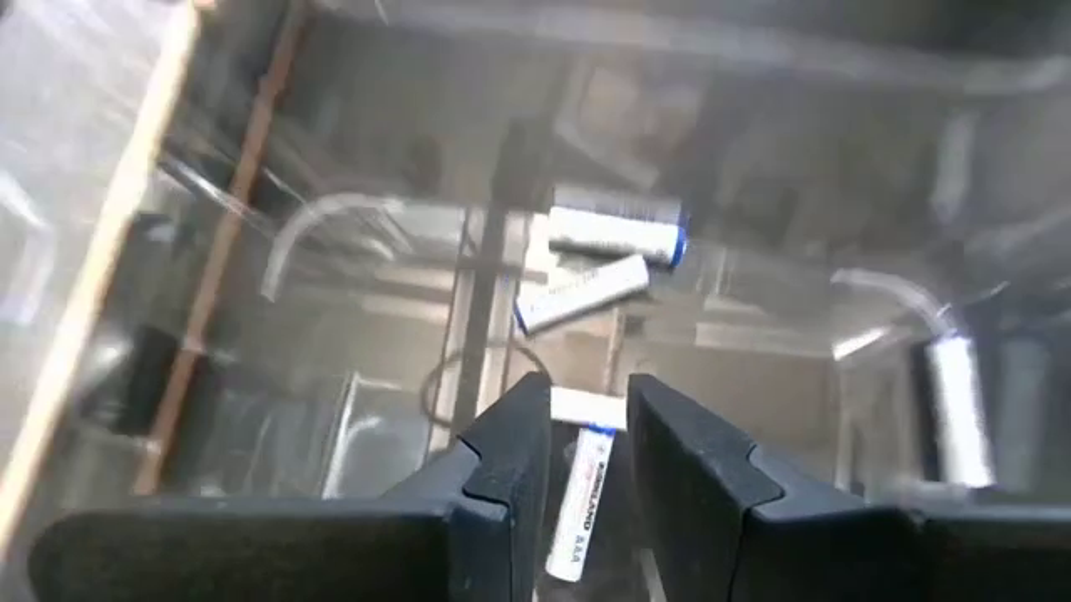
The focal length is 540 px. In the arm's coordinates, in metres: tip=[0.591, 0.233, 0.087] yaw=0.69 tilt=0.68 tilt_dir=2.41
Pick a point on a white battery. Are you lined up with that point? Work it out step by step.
White battery: pixel (574, 492)
Spot straight below the gripper: (597, 430)
Offset right in the image: about -0.007 m
Offset up in the image: about -0.018 m
Image right, in the arm's axes = (cos(yaw), sin(yaw)) = (cos(0.69), sin(0.69)) = (0.771, 0.637)
Image up, in the arm's axes = (-sin(yaw), cos(yaw)) = (-0.637, 0.771)
Move = offset right * image right + offset up * image up = -0.007 * (0.771, 0.637) + (-0.018) * (-0.637, 0.771) = (0.006, -0.018) m
Goal = tip + move = (0.591, 0.233) + (0.006, -0.018) = (0.597, 0.215) m
Distance to move = sqrt(0.006^2 + (-0.018)^2) = 0.019 m
Lined up (within 0.02 m)? 0.019 < 0.02, so yes
